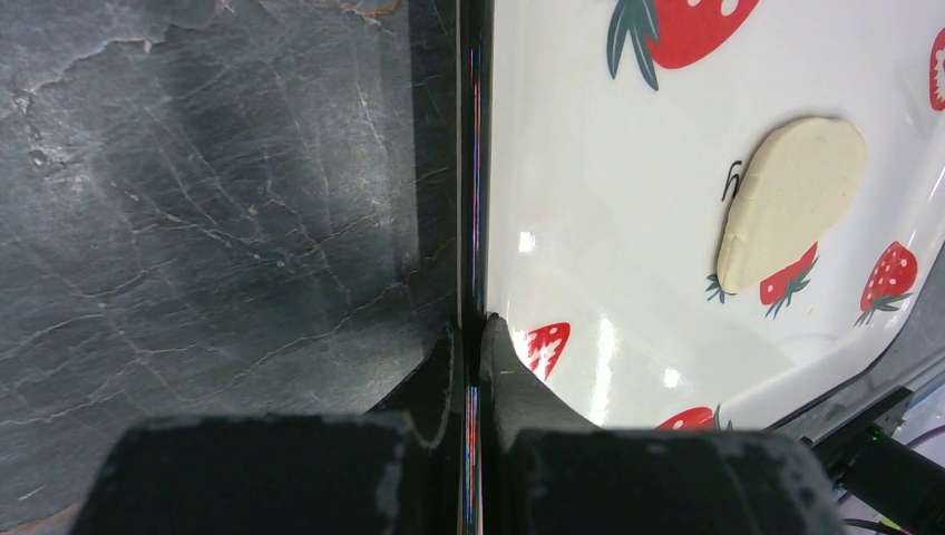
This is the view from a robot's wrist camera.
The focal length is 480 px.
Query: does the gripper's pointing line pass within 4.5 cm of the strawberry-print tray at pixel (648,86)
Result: no
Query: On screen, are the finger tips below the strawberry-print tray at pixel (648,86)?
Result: yes
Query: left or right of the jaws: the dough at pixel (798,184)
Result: right
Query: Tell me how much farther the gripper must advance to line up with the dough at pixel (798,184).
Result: 80 mm
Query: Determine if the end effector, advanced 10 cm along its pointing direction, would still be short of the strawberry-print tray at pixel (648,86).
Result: no
